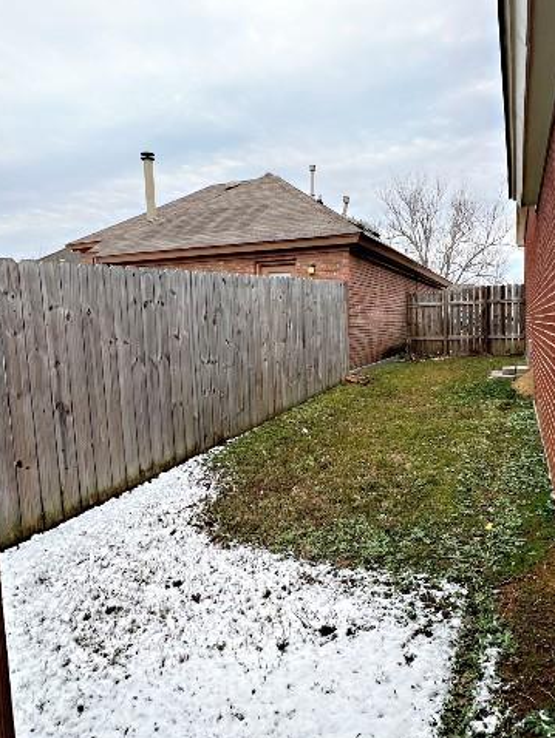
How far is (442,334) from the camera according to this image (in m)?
15.2

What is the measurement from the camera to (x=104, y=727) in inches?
78.1

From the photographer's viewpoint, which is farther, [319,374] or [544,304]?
[319,374]

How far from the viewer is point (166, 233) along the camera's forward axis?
13.3 m

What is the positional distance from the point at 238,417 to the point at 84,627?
4.01 meters

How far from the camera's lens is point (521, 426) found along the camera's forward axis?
5.88 m

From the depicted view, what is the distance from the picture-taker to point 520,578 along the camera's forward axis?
271cm

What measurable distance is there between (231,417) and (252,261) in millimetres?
6199

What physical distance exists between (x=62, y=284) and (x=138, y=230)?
35.8 ft

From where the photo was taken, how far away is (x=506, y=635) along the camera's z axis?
2.25 meters

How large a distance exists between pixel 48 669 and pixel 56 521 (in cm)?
178

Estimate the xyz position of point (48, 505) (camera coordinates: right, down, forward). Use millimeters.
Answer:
(-1754, 1054, 3924)

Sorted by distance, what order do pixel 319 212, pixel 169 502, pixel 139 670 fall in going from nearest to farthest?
pixel 139 670 < pixel 169 502 < pixel 319 212

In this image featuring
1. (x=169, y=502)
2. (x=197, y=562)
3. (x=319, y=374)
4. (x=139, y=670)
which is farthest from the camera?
(x=319, y=374)

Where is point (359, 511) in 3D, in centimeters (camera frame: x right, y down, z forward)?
(66, 111, 378)

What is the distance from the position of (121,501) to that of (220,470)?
3.41 feet

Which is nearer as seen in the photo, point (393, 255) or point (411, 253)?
point (393, 255)

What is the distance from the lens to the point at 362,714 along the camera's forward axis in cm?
192

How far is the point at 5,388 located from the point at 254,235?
8.75 m

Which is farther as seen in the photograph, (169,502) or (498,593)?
(169,502)

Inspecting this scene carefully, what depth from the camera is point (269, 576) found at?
117 inches

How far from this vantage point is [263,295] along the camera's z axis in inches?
284

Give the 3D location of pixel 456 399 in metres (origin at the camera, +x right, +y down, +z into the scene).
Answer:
(3.02, 0.49, 7.90)
